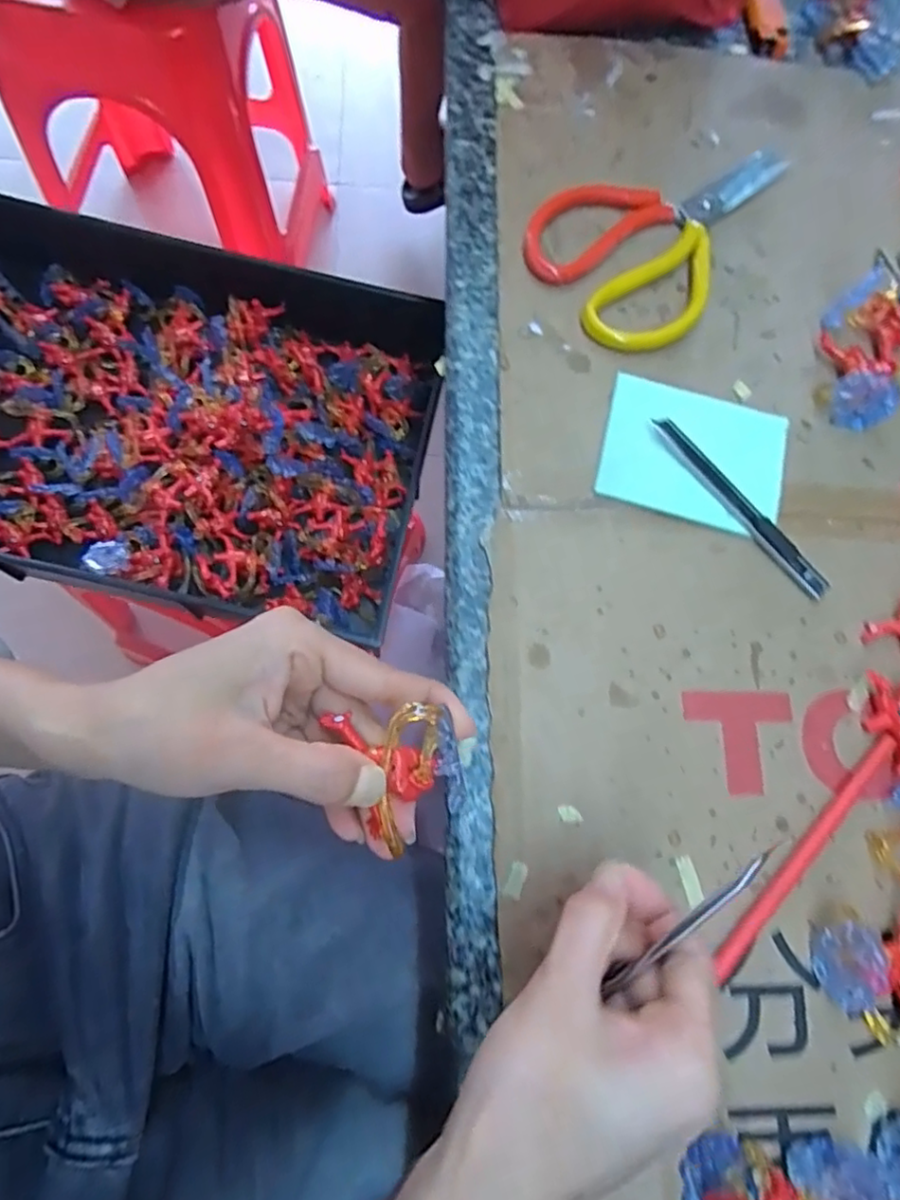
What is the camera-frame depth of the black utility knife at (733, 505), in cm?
33.2
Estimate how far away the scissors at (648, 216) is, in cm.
37.2
